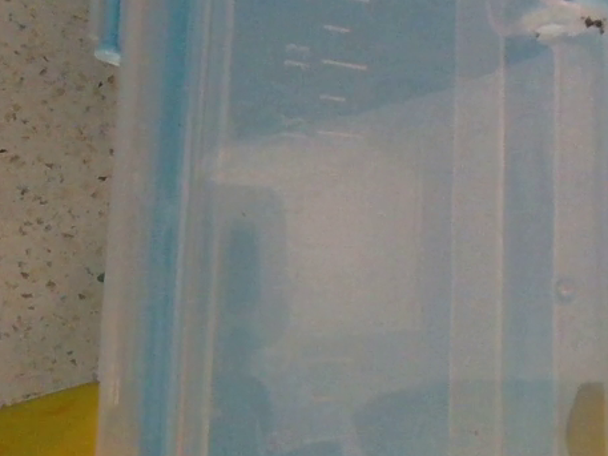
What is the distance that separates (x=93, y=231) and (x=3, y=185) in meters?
0.03

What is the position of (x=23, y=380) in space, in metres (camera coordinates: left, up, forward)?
(0.088, -0.048, 0.169)

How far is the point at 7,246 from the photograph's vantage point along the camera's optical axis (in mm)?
170

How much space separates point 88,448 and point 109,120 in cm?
12.7

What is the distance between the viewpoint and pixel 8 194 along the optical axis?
0.17 metres

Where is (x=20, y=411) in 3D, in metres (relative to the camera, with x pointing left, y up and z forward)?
(0.043, -0.028, 0.081)

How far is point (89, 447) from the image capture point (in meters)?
0.08

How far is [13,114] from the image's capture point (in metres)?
0.17

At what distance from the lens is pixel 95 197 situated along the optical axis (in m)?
0.18

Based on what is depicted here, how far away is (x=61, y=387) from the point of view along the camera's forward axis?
0.565ft

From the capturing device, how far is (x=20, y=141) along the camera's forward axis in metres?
0.17

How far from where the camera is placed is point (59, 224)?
0.573ft
